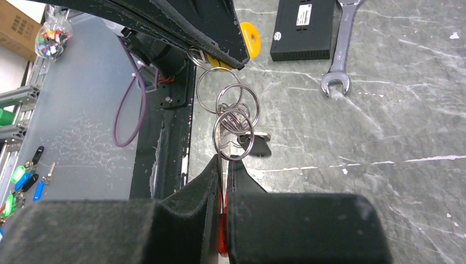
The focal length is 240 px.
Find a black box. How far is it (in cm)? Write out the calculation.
Position in the image: (301, 42)
Edge pixels: (274, 30), (332, 30)
Apparent size = 332 - 274 = 58 px
Real size ≈ 9.9 cm
Depth = focal length × real size / apparent size = 240 × 9.9 / 58 = 41.0 cm
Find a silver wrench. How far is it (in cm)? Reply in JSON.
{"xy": [337, 75], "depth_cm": 38.2}
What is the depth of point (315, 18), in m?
0.413
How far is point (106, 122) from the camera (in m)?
0.534
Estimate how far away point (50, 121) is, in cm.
61.0
